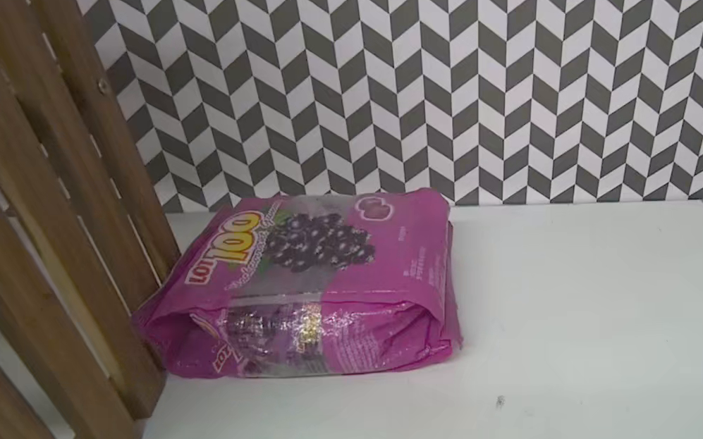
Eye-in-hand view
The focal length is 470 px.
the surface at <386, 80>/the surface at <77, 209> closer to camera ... the surface at <77, 209>
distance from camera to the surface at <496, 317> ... 307 millimetres
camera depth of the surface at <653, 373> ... 243 millimetres
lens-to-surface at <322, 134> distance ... 469 millimetres
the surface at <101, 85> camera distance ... 280 millimetres
